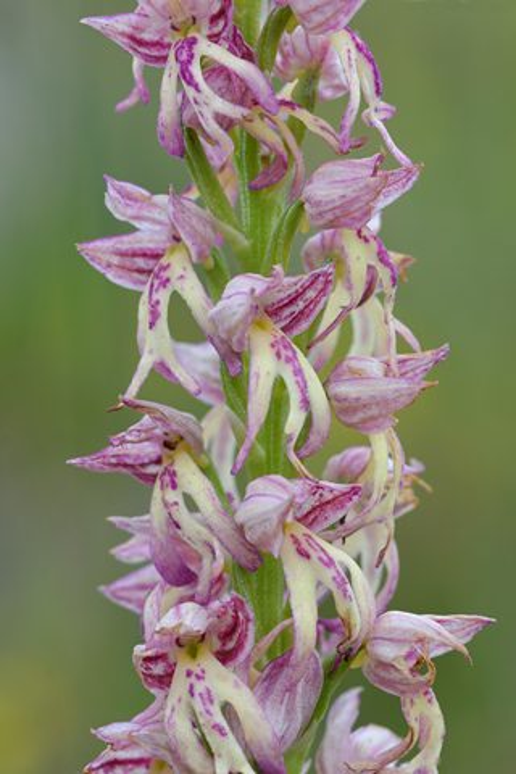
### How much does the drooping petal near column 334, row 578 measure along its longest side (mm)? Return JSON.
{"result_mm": 13}

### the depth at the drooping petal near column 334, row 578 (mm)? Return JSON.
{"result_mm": 163}

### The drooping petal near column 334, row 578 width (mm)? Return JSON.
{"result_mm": 8}

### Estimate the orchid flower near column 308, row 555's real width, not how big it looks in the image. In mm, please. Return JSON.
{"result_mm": 11}

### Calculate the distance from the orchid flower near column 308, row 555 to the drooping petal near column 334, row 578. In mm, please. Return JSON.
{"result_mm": 4}

